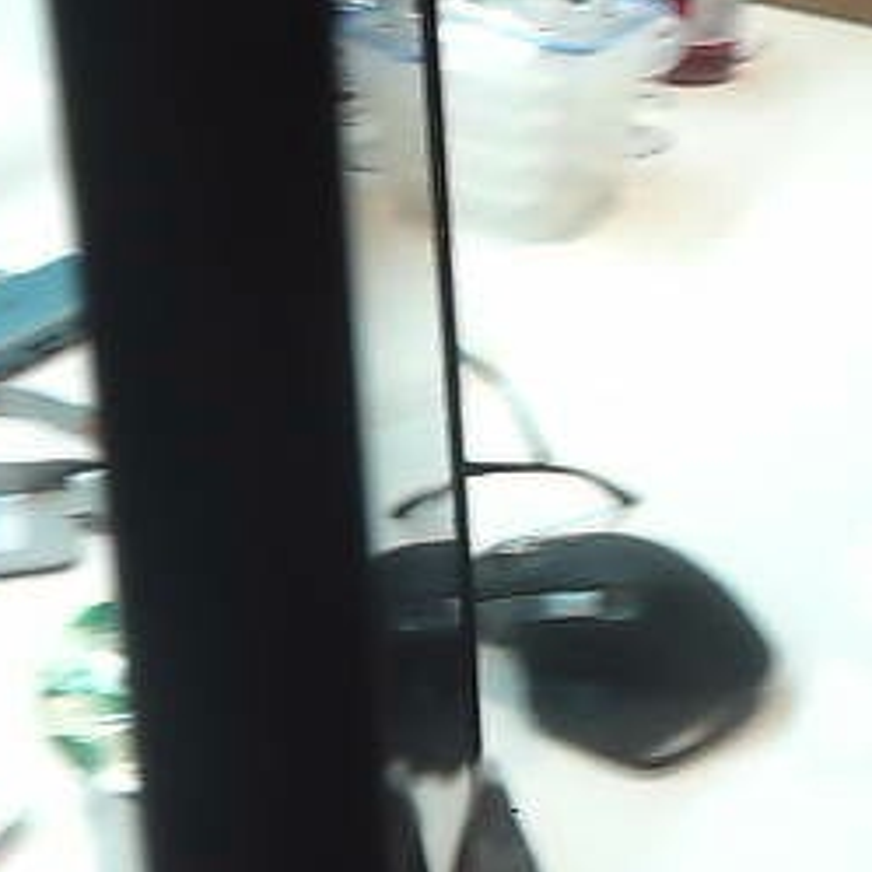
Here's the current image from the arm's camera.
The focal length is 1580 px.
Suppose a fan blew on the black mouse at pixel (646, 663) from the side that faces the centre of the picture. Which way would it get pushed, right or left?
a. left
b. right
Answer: b. right
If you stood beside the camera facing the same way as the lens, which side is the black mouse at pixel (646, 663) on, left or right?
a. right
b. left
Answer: a. right
